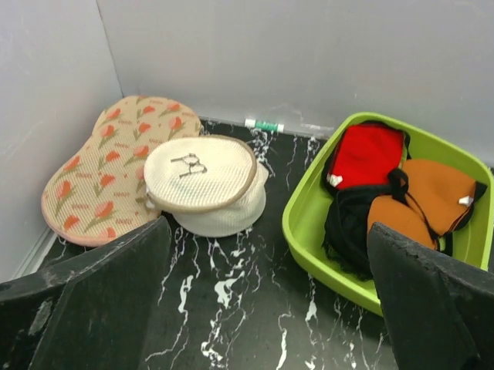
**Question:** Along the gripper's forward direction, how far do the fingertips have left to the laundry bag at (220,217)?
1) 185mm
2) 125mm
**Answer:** 1

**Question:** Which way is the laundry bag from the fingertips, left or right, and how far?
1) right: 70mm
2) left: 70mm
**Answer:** 2

